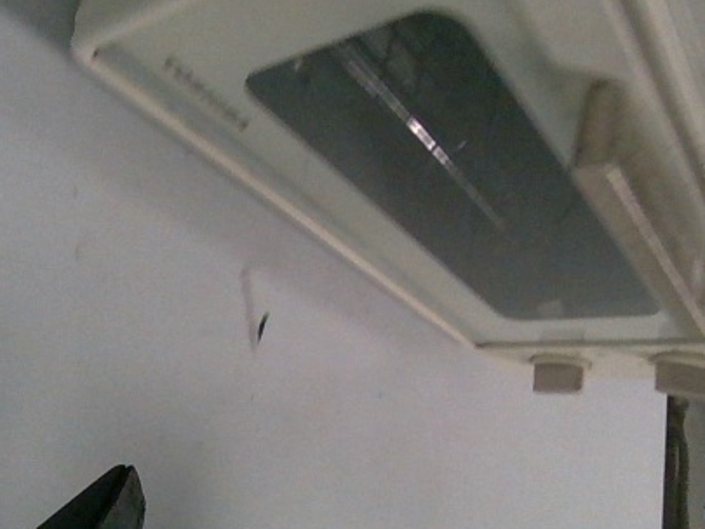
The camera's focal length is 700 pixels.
Operator: Camera distance of the point at <376, 209>? A rough figure will do. Reply in plain English.
Robot: The depth is 296 mm.
Operator: How far away does the point at <282, 91> sit from the point where this was shot? A rough figure will do. Reply in plain English.
Robot: Somewhere near 233 mm.
Operator: Can you tell how far the point at <568, 87> is from the camera? A rough figure will do. Reply in plain English.
Robot: It's 198 mm away.
Operator: The point at <134, 192> or the point at <531, 122>: which one is farther away from the camera? Reply in plain English.
Robot: The point at <134, 192> is more distant.
